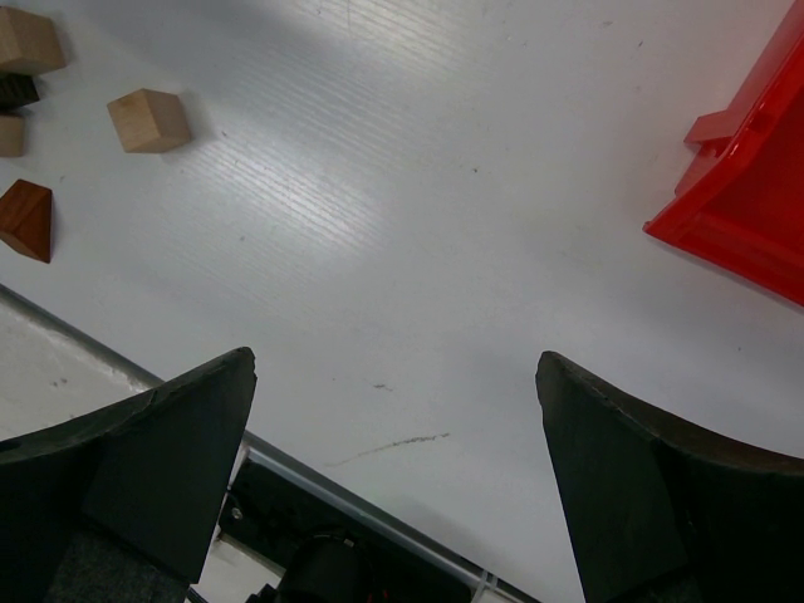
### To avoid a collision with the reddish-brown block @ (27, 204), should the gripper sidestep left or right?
Right.

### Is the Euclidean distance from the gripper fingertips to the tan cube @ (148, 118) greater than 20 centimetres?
Yes.

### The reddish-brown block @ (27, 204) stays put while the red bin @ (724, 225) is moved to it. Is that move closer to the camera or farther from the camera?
Farther.

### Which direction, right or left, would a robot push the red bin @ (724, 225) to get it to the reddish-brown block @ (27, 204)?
Left.

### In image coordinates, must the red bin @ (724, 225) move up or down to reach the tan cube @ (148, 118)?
Up.

